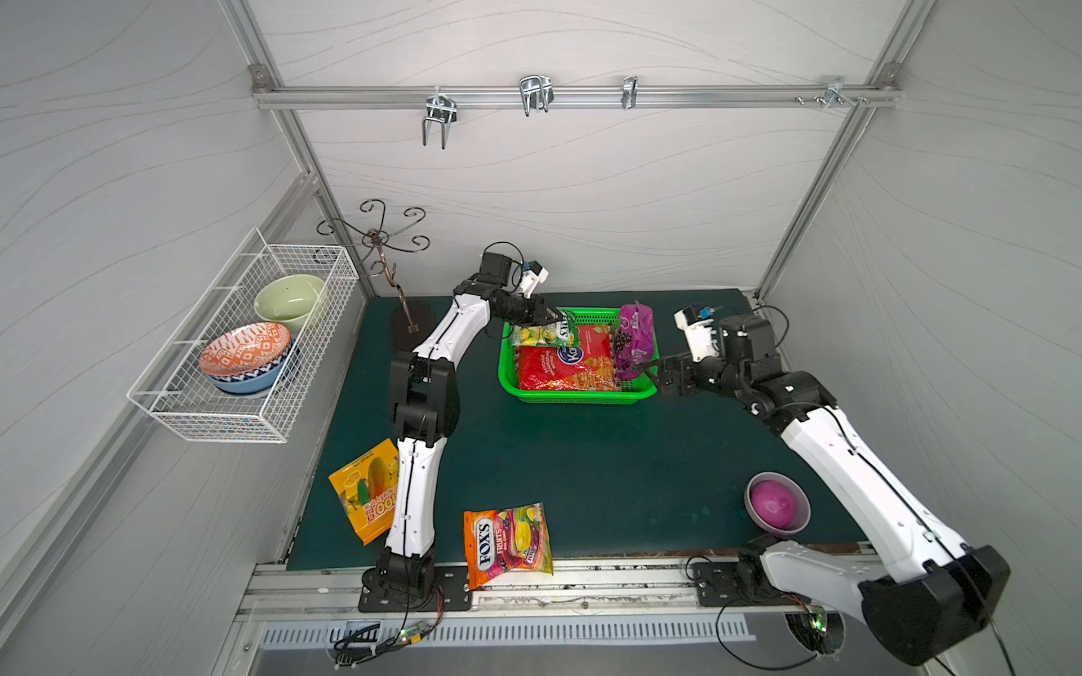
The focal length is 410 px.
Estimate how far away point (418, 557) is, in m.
0.649
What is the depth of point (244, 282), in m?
0.714
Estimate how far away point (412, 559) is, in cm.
64.5
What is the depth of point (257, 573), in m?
0.776
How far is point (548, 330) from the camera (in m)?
0.994
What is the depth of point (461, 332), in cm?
67.8
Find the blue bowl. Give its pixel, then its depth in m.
(259, 378), 0.582 m
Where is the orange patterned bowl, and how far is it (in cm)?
(238, 349), 64.2 cm
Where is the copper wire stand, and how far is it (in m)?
(373, 239), 0.904 m
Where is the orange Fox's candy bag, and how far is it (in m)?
(499, 542), 0.781 m
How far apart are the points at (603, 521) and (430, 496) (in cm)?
35.7
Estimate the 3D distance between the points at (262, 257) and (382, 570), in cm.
58.7
